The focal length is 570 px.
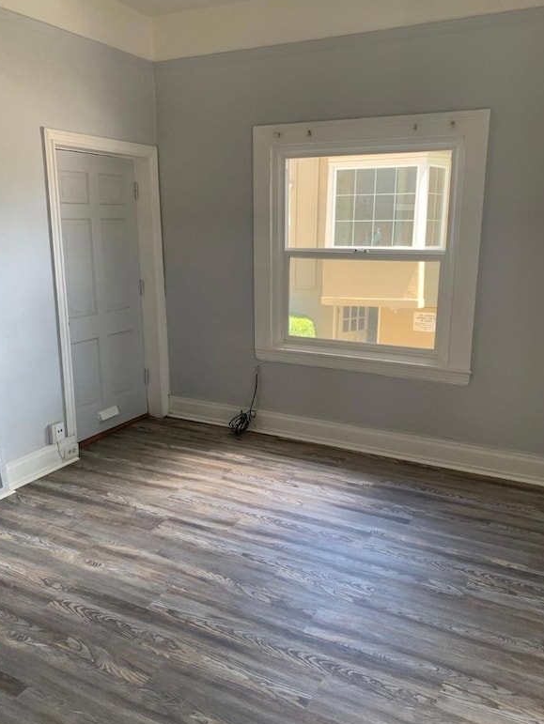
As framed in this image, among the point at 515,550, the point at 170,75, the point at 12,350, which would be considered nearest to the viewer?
the point at 515,550

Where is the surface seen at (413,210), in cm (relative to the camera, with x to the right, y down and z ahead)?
(88, -93, 355)

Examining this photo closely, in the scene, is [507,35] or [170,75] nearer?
[507,35]

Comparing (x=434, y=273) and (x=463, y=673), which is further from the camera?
(x=434, y=273)

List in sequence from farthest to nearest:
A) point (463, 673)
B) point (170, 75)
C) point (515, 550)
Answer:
point (170, 75) > point (515, 550) > point (463, 673)

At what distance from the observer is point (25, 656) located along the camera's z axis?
2.07 m

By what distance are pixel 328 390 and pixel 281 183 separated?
1.43 m

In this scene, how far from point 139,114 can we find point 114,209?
687mm

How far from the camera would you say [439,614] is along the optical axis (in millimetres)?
2312

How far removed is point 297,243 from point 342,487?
166 centimetres

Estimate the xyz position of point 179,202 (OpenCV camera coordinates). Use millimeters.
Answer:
(-671, -1164, 4186)

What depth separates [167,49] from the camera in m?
3.98

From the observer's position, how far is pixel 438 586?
8.17 feet

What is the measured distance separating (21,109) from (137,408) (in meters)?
2.23

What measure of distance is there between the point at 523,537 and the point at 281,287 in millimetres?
2161

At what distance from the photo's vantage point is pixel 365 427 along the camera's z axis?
12.7 ft

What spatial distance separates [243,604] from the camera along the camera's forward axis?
236 cm

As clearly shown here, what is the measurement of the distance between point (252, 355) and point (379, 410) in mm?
1001

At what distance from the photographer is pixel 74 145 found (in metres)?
3.52

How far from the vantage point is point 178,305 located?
4.37 meters

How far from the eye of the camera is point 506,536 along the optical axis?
2861mm

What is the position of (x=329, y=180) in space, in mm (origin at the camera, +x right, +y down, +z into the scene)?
(376, -1189, 3767)
